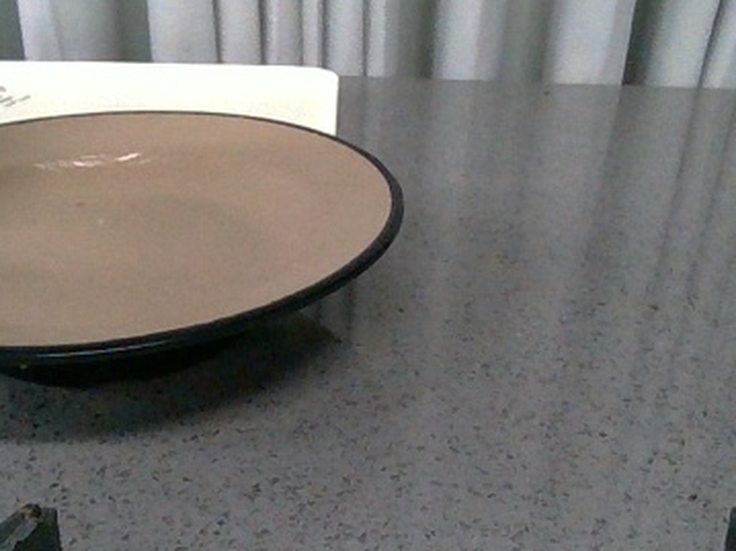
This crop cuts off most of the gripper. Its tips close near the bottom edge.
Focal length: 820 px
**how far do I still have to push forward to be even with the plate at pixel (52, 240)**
about 24.2cm

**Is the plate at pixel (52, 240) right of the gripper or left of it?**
left

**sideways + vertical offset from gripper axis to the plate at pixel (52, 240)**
11.7cm to the left; 6.3cm down

